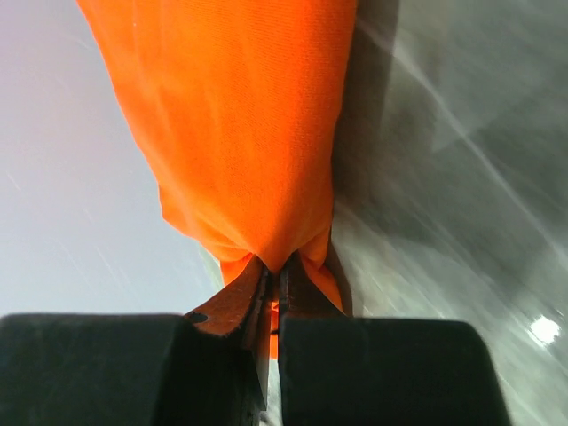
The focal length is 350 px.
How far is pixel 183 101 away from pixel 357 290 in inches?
4.34

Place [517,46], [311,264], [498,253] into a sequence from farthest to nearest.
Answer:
[311,264], [498,253], [517,46]

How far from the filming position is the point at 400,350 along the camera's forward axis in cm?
3.2

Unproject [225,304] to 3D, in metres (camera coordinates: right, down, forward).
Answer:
(-0.016, 0.023, 0.085)

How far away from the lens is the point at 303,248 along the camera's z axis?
0.14 m

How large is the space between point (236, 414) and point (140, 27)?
15.2 centimetres

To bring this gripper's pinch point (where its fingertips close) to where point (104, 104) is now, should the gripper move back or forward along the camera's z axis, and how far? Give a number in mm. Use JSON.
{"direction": "forward", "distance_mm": 145}

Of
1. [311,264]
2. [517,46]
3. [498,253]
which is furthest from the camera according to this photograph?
[311,264]

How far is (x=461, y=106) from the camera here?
0.08 metres

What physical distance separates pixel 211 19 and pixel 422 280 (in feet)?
0.36

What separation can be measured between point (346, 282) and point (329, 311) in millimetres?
86

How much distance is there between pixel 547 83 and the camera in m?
0.07

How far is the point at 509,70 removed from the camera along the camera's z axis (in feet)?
0.23

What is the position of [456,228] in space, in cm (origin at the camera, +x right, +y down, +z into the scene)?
(4.6, 0.5, 9.7)

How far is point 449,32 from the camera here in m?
0.07

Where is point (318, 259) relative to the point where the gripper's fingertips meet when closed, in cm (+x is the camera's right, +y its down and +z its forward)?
(1.7, 0.3, 0.4)

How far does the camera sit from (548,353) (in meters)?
0.09

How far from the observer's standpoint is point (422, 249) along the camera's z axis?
0.367 feet

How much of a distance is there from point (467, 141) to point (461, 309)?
5.6 cm

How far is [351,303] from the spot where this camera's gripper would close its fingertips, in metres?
0.05

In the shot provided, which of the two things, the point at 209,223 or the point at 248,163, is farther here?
the point at 209,223

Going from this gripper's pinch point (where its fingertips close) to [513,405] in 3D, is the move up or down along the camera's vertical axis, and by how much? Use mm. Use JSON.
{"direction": "down", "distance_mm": 44}

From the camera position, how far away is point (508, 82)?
2.75 inches

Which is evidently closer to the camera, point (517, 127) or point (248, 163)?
point (517, 127)

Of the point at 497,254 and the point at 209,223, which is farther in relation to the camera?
the point at 209,223

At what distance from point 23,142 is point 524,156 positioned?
1.084 feet

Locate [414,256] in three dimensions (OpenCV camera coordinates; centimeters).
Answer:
(4.1, 1.5, 11.7)
